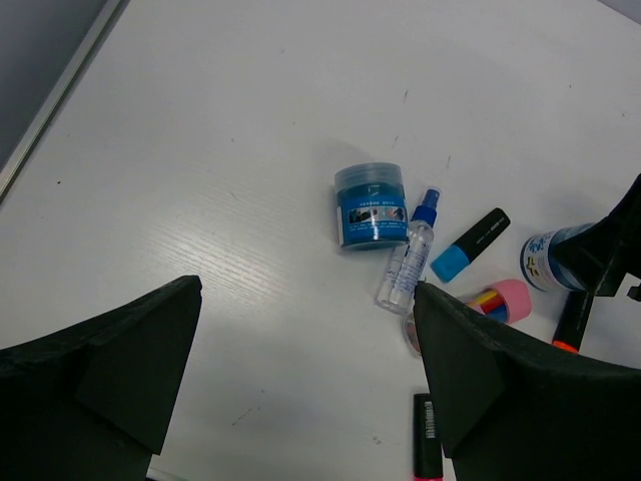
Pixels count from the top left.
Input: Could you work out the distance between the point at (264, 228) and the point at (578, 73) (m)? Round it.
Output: about 0.44 m
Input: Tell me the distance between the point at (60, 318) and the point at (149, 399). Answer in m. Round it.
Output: about 0.28 m
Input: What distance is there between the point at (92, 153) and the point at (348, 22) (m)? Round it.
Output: about 0.30 m
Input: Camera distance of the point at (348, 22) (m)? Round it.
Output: about 0.43 m
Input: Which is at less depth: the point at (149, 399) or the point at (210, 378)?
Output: the point at (149, 399)
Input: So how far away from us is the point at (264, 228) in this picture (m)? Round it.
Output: about 0.37 m
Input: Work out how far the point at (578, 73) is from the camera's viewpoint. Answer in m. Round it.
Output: about 0.48 m
